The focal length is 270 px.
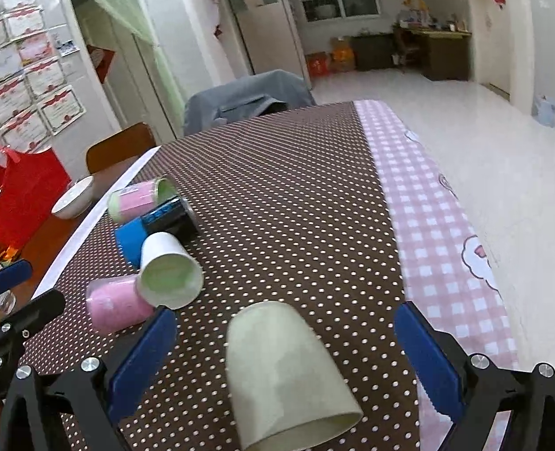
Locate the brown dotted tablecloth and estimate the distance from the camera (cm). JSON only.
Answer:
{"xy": [284, 186], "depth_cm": 41.9}

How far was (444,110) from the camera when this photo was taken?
207.0cm

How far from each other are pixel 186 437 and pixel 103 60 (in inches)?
104.84

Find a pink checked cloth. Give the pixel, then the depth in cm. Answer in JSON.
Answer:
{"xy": [439, 230], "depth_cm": 27.2}

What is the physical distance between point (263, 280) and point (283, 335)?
0.413ft

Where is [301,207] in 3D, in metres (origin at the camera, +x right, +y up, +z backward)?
(0.032, 0.025, -0.369)

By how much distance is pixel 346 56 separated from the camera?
3811mm

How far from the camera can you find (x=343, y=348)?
21.0cm

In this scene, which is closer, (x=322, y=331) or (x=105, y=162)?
(x=322, y=331)

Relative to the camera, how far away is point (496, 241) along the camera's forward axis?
38.43 inches

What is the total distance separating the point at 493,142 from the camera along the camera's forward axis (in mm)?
1531

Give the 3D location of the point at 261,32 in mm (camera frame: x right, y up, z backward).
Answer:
(-230, 2562, -2975)

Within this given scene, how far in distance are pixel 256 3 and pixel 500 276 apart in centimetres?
380.3

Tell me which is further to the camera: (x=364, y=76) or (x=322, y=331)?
(x=364, y=76)

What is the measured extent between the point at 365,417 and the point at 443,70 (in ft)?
12.86

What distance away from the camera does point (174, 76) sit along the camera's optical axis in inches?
79.67

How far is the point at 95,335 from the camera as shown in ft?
0.94

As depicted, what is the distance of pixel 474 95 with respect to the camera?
2.27 metres

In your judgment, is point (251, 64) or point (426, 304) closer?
point (426, 304)

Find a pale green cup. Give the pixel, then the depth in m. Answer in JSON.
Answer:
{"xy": [284, 372], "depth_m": 0.144}
